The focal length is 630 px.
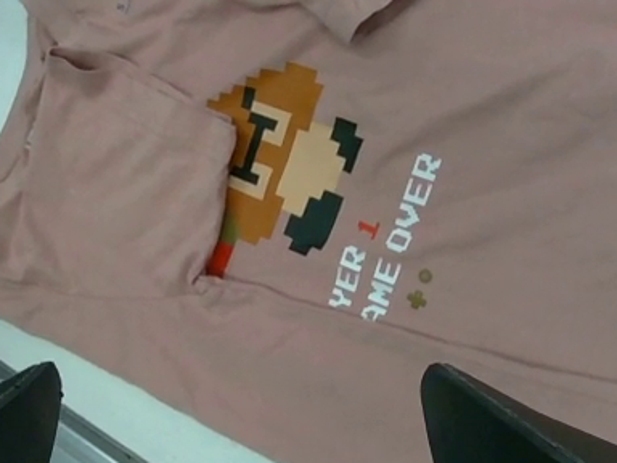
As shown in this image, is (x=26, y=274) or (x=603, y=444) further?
(x=26, y=274)

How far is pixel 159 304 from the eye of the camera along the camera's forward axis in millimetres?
413

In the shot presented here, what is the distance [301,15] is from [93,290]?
22.6 cm

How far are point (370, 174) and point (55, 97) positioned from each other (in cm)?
23.3

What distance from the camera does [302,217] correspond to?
0.380 metres

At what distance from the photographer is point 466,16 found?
1.143 feet

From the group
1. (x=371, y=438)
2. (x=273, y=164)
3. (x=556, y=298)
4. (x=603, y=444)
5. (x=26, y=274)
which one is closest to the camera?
(x=603, y=444)

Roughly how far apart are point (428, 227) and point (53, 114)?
0.271 meters

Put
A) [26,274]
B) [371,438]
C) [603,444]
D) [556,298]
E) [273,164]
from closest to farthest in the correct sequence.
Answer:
[603,444]
[556,298]
[371,438]
[273,164]
[26,274]

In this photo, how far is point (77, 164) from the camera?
43.8 centimetres

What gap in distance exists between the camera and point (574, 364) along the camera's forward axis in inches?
12.71

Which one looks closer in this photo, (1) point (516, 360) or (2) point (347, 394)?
(1) point (516, 360)

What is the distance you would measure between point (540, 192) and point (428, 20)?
4.27 inches

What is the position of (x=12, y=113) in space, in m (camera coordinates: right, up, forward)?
(-0.224, 0.089, 0.467)

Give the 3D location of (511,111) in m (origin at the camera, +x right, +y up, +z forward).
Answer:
(0.102, 0.059, 0.339)

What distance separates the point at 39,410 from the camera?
12.6 cm

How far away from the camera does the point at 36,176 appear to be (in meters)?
0.447

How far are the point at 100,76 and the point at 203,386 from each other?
0.220 metres

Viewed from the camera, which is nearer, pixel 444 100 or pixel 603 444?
pixel 603 444

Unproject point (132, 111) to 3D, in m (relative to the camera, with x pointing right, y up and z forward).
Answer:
(-0.117, 0.079, 0.418)

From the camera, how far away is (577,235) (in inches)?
12.83

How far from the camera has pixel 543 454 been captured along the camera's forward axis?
91 millimetres

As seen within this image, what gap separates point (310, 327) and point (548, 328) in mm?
128
